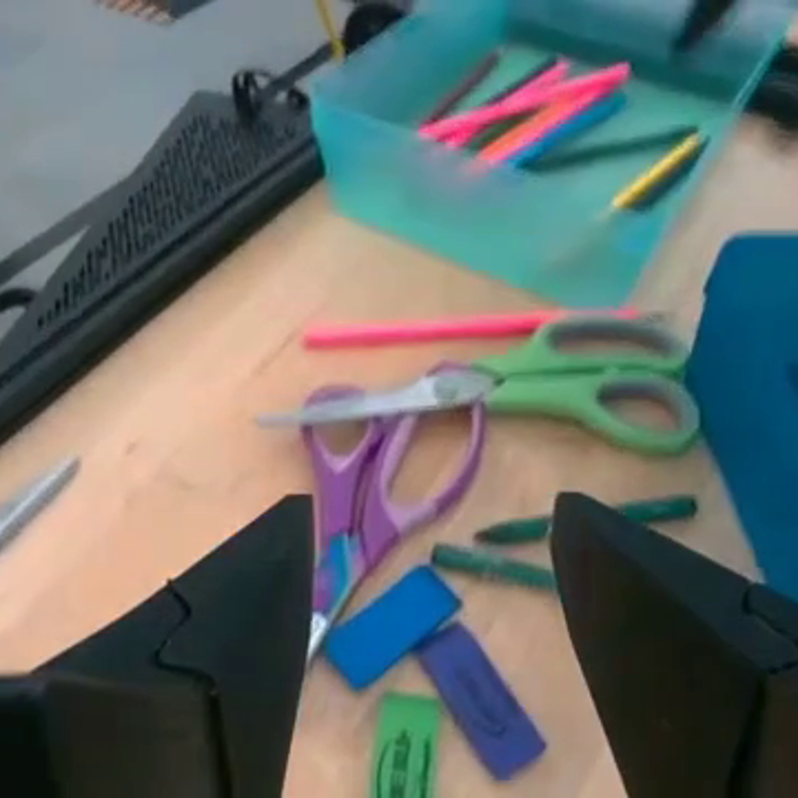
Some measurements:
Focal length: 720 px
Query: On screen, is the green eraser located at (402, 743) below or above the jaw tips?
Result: Below
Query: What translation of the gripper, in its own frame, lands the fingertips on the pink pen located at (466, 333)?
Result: 3.3 cm to the right, 2.8 cm down, 23.2 cm forward
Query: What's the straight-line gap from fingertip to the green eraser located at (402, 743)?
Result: 14.1 cm
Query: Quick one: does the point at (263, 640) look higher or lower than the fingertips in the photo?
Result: Lower
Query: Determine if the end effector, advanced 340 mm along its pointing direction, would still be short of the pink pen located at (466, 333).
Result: Nope
